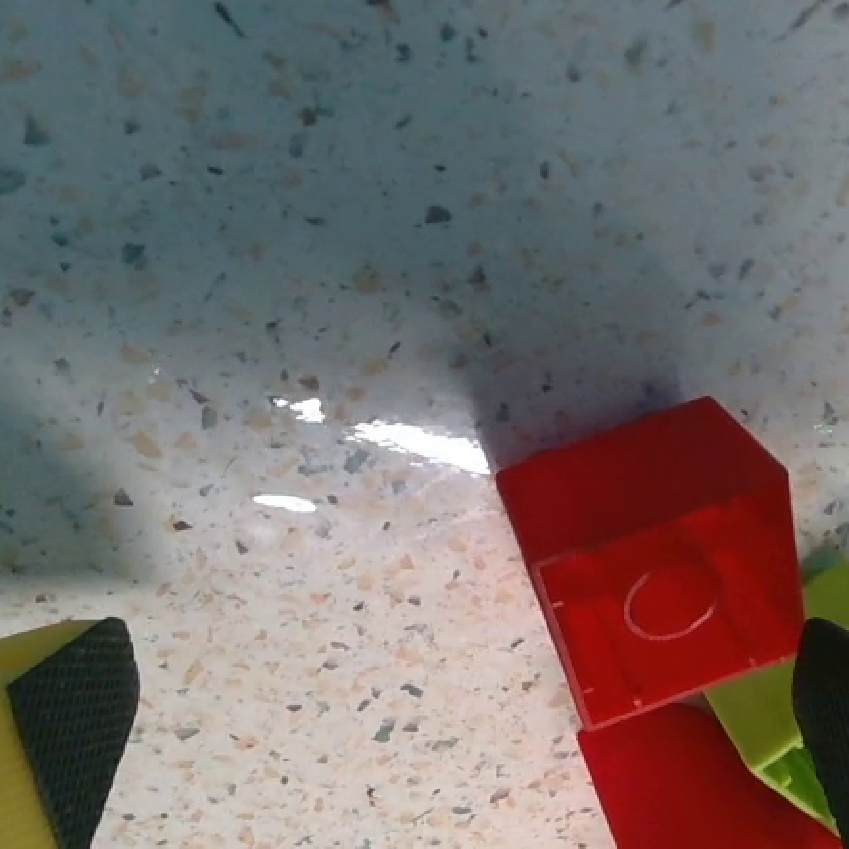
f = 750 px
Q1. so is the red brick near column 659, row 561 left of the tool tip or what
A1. no

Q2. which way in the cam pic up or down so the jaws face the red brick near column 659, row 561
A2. up

